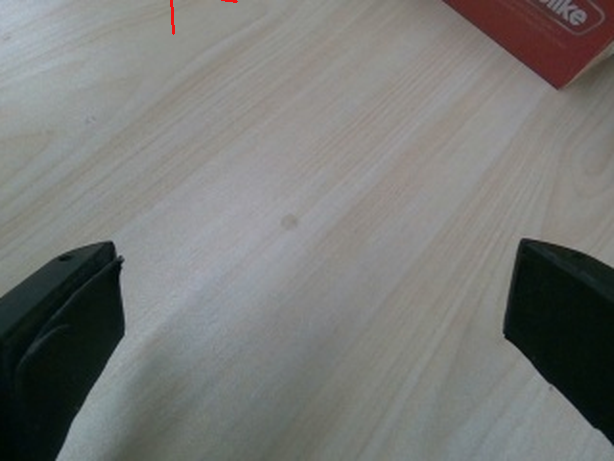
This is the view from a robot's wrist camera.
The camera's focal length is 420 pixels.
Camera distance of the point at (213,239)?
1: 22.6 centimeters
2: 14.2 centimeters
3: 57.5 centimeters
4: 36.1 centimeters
2
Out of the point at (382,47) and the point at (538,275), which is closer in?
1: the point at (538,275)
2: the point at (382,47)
1
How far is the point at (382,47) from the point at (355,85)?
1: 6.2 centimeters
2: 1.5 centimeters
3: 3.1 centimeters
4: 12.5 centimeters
3
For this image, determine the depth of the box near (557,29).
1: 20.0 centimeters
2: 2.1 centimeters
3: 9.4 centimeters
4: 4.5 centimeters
1
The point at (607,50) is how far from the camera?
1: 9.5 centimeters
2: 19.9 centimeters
2
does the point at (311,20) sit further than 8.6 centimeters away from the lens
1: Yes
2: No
1
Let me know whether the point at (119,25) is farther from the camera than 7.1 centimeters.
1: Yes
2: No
1
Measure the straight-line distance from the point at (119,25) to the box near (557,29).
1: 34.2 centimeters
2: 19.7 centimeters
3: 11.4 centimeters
2
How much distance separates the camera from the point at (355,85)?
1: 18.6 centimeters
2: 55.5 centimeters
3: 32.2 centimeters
1
